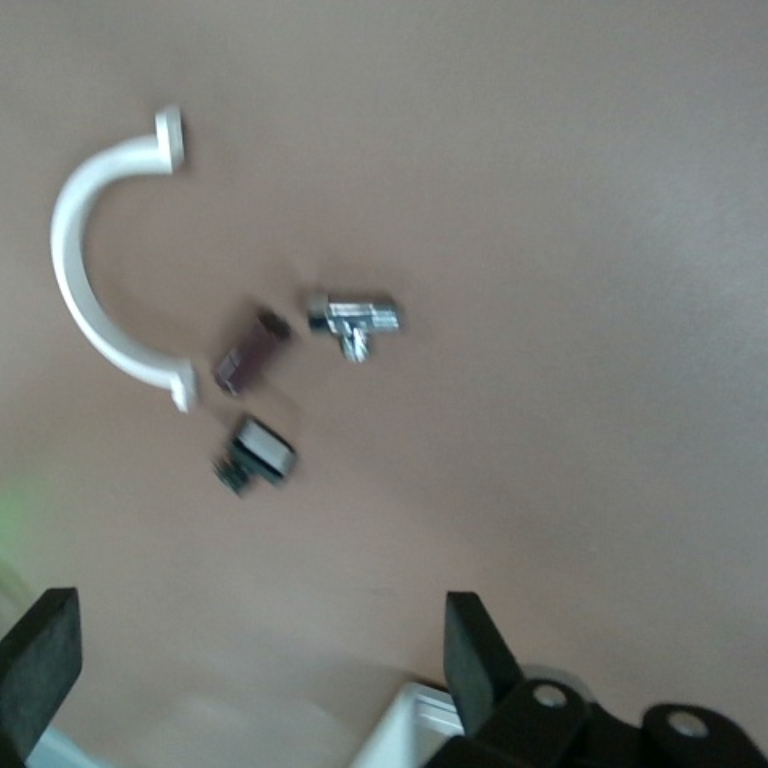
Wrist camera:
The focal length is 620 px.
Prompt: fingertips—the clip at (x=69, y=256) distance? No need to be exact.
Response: around 34 cm

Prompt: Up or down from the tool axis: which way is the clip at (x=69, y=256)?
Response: up

